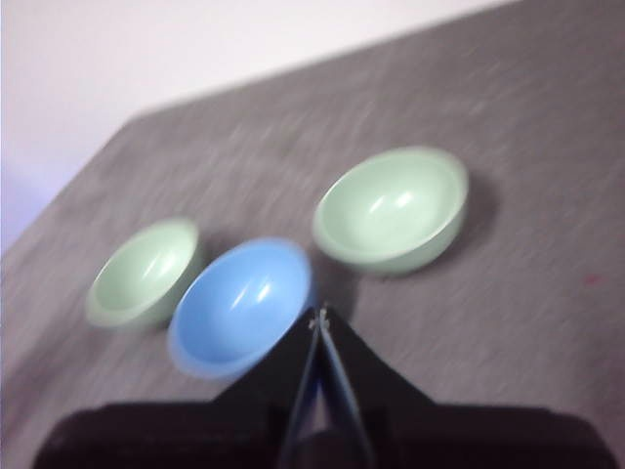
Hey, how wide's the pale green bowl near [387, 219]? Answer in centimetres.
approximately 13.8 cm
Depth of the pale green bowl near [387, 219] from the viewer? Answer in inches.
approximately 17.6 in
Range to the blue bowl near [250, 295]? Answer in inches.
approximately 17.6 in
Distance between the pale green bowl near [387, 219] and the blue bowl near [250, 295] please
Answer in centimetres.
approximately 15.9 cm
